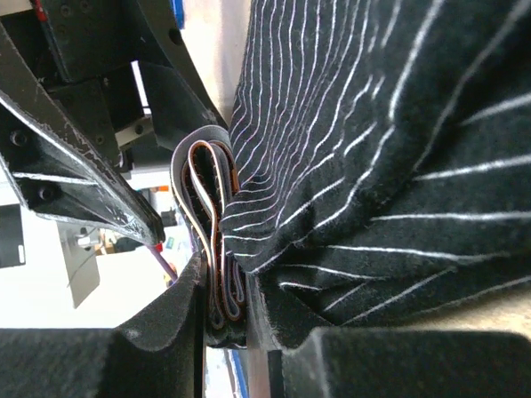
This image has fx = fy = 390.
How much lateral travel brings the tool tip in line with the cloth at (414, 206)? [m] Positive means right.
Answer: 0.035
